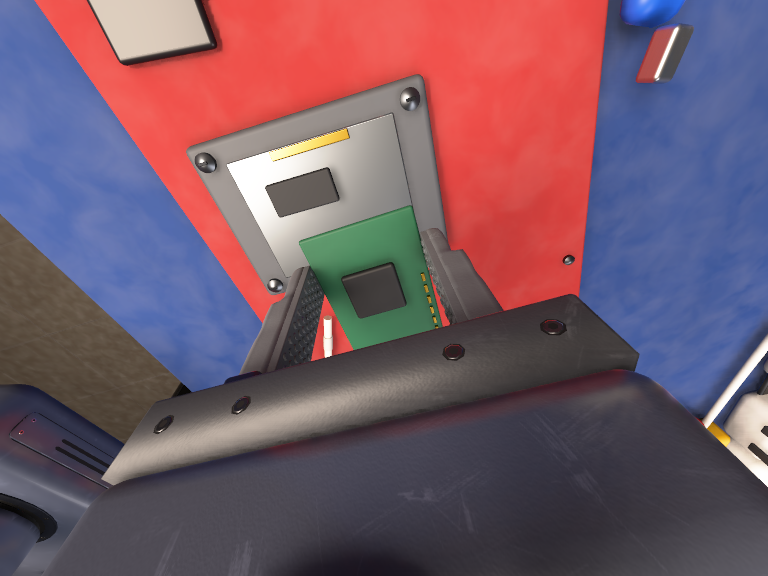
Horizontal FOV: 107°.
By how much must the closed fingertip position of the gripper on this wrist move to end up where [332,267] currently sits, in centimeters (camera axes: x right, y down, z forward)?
(-2.0, 0.2, -0.3)

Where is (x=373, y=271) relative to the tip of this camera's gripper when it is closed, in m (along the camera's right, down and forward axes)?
(0.002, 0.004, -0.004)

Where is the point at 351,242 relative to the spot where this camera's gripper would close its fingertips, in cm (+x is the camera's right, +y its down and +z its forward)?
(-0.9, -1.0, -1.0)

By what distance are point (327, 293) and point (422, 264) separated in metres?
0.06

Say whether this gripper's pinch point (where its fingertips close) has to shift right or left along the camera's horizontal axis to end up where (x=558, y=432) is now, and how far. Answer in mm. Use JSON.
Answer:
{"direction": "right", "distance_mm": 34}

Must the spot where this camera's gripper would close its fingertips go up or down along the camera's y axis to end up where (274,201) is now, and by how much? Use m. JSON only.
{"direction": "up", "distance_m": 0.065}

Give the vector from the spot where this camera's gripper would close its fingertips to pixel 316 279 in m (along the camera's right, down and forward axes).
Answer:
(-0.029, 0.008, 0.001)

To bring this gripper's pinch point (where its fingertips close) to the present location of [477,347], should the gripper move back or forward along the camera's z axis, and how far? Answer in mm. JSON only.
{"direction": "back", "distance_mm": 95}

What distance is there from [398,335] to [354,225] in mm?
77

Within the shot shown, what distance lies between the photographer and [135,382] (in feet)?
5.01

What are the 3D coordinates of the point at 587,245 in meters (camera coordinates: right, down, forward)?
(0.247, -0.052, 0.347)

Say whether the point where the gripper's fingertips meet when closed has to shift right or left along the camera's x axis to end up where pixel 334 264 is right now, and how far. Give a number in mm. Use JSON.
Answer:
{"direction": "left", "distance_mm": 18}

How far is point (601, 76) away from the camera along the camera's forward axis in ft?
0.83

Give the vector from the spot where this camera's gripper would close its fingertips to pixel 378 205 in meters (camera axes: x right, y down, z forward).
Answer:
(0.003, -0.066, 0.119)

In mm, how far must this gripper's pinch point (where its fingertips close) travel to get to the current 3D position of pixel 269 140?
167

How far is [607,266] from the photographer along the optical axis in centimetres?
36.6

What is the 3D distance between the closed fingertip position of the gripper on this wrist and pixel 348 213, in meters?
0.14

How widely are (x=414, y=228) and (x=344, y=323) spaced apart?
0.07 m

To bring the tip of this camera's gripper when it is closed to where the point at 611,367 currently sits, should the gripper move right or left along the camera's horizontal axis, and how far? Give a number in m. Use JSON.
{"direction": "right", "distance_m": 0.048}

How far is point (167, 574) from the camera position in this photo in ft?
0.14
